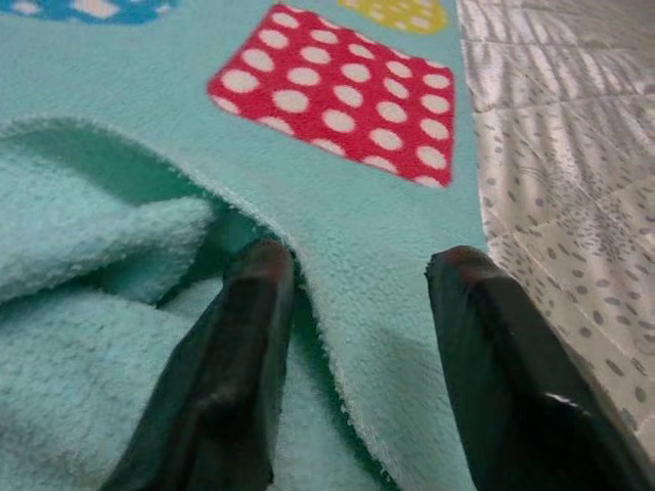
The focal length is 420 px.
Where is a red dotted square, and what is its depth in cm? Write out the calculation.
Pixel: (338, 103)
Endpoints: (239, 49), (453, 134)
Apparent size = √((453 − 239)² + (134 − 49)²) = 230 px
Real size ≈ 13.5 cm
Distance = focal length × real size / apparent size = 420 × 13.5 / 230 = 24.7 cm
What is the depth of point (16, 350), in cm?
8.4
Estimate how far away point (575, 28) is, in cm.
56.0
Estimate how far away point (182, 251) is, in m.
0.094
